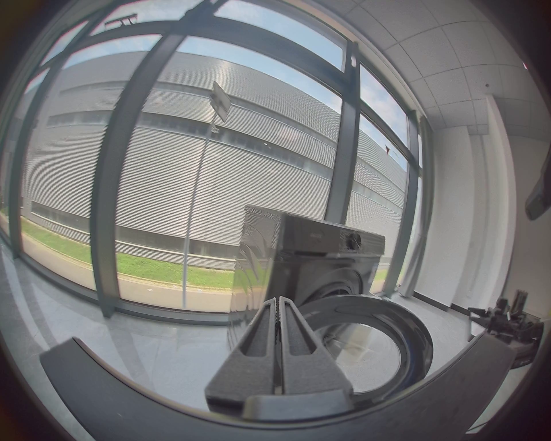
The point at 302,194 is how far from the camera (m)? I'd say 1.053 m.
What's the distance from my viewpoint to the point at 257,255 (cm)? 45.4 cm, roughly.
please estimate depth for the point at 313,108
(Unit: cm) Its depth is about 100.4 cm.
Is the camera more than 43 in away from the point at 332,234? no
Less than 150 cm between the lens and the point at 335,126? yes
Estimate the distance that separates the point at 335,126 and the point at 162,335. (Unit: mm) It comes to 1980 mm.
